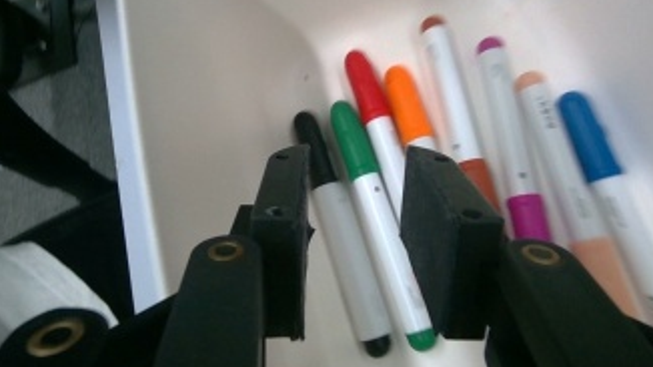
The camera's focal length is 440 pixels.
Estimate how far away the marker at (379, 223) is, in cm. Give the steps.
Real size ~ 13.1 cm
Edges: (339, 104), (422, 349)
Size in pixels = sqrt((422 - 339)**2 + (349 - 104)**2) = 259 px
Distance from the camera = focal length * real size / size in pixels = 440 * 13.1 / 259 = 22.3 cm
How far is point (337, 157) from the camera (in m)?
0.25
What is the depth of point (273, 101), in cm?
24.7
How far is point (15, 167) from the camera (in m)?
0.46
